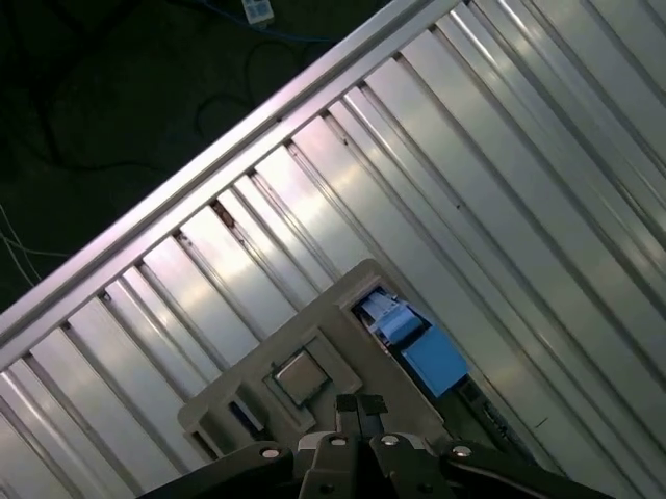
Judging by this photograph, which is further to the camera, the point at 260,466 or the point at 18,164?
the point at 18,164

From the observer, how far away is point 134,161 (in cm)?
117.4

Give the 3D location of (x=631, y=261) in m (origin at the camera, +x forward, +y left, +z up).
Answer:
(0.353, -0.260, -0.006)

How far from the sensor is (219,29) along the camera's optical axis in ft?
3.89

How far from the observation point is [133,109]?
3.854 feet

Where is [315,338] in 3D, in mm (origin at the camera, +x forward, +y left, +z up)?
(327, 12, -67)

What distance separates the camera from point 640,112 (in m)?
0.36

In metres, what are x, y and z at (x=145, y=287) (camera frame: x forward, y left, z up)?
(0.343, 0.154, -0.028)

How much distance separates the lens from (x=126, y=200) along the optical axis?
1.17 metres

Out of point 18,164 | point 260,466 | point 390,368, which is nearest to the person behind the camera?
point 260,466

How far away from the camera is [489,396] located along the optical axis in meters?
0.35

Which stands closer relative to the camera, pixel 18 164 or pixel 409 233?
pixel 409 233

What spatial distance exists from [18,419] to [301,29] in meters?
1.18

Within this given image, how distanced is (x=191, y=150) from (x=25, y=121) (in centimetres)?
48.1

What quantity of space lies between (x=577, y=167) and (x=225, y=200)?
11.91 inches

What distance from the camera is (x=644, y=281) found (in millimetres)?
353

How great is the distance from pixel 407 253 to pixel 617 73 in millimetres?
244

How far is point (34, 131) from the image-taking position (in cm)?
116.6

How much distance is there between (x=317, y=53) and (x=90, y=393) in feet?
3.68

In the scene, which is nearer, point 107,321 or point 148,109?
point 107,321

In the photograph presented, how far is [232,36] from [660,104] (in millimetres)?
1125

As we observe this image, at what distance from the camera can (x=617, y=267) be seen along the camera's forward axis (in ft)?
1.16

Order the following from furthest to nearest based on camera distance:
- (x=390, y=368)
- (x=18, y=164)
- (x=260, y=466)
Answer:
(x=18, y=164)
(x=390, y=368)
(x=260, y=466)
